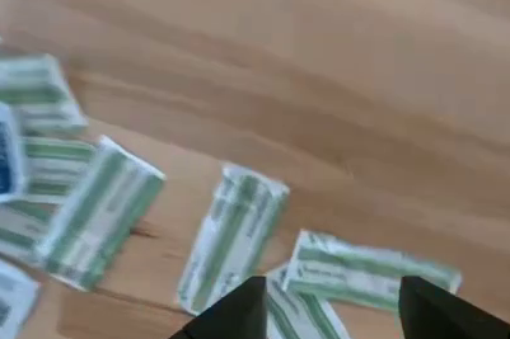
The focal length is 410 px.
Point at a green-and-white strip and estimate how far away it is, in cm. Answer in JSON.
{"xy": [110, 199], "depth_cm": 20.7}
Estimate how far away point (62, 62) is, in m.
0.189
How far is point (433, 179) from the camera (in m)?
0.197
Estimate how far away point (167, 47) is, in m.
0.185
